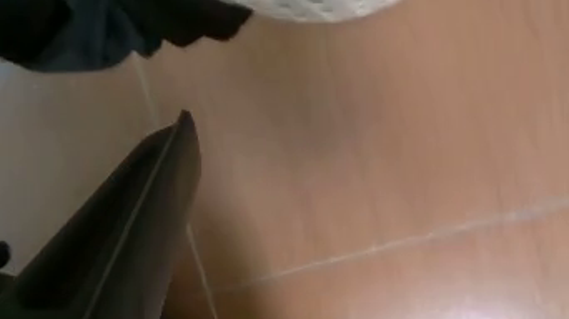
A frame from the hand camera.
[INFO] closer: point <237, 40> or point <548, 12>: point <548, 12>
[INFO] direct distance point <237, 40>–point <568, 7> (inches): 14.6
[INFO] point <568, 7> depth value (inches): 21.2
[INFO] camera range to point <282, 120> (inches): 24.9
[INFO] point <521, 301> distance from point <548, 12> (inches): 12.4
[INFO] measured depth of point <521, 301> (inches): 21.9
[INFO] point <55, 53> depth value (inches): 14.7
